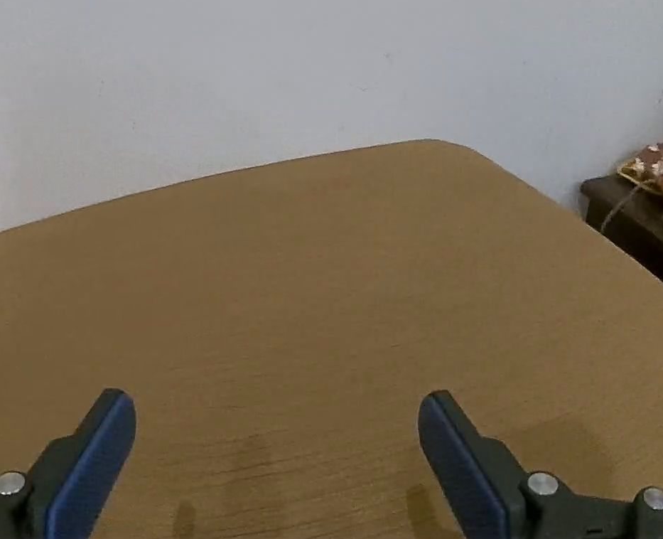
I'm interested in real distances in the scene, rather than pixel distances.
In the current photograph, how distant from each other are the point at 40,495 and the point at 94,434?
0.025 meters

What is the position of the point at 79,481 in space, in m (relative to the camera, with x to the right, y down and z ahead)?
(-0.052, 0.045, 0.073)

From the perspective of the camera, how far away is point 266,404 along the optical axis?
0.697ft

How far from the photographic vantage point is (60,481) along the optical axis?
0.227ft

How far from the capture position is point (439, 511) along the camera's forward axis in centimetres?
16.0

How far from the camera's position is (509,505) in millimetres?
73

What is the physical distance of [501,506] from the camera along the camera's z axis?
2.89 inches

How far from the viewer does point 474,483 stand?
0.085 metres

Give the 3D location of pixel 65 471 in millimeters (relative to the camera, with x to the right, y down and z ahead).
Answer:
(-55, 43, 73)

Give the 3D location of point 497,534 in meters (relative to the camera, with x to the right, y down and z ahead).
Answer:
(0.034, 0.051, 0.070)

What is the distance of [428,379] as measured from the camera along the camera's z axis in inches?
8.66

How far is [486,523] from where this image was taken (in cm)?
7.6

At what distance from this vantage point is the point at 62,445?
0.082m
